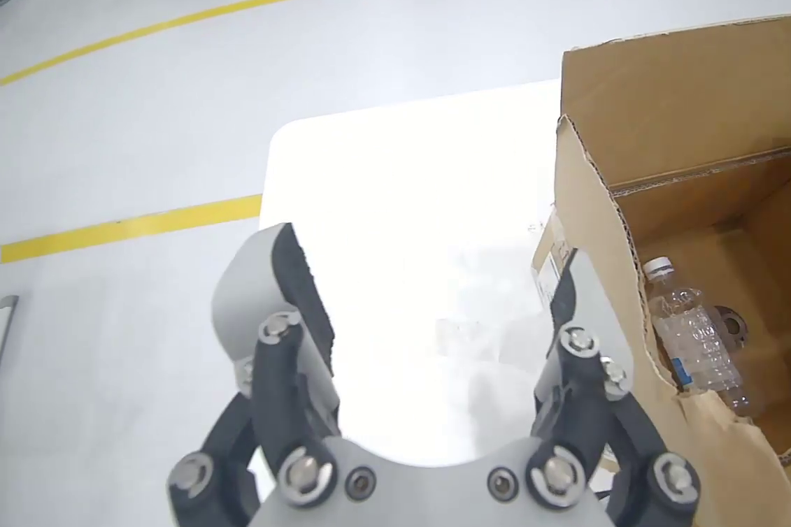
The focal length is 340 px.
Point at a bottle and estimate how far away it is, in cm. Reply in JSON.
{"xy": [685, 328], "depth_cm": 35.5}
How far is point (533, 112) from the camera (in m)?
0.551
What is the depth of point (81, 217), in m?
1.346
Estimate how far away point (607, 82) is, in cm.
24.1
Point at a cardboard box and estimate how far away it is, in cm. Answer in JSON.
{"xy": [701, 146], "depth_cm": 28.5}
